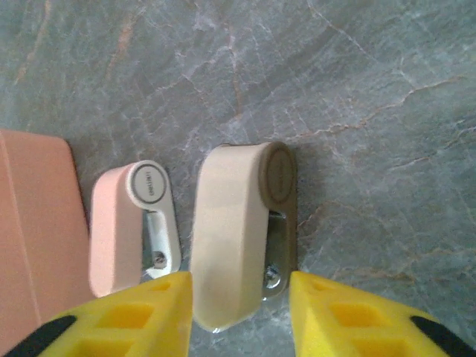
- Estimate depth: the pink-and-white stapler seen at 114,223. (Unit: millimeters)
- The depth is 134 mm.
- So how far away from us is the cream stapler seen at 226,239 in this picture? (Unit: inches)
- The depth is 3.7 in.
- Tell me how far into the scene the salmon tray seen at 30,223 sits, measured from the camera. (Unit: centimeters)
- Looks like 18.5 cm.
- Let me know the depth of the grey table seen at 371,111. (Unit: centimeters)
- 10.0 cm.
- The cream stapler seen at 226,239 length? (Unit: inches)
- It's 2.3 in long.
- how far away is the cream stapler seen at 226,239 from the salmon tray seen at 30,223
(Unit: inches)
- Around 6.2 in, point to point.
